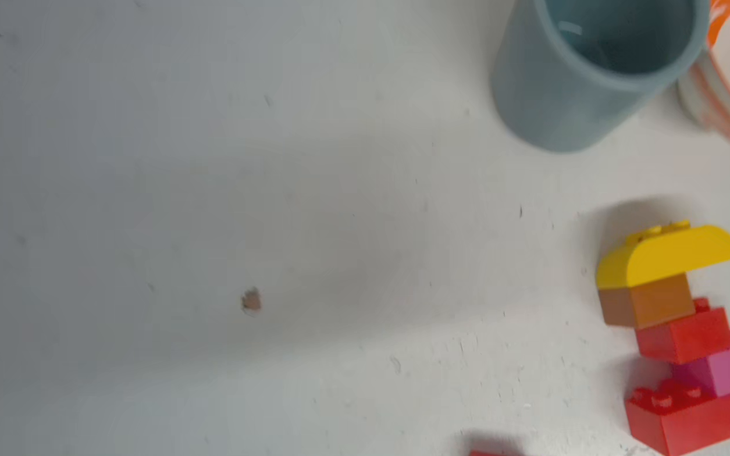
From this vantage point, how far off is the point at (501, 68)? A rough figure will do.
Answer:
0.20 m.
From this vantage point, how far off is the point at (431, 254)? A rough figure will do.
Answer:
0.21 m.
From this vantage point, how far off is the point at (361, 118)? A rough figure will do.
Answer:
0.22 m.
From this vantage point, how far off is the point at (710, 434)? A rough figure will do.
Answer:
0.15 m.
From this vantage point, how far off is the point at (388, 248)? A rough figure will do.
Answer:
0.21 m.
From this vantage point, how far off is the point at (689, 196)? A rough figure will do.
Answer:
0.20 m.
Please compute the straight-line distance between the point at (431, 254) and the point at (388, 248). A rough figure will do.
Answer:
Just about 0.02 m.
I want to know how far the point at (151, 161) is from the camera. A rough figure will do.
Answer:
It's roughly 0.23 m from the lens.
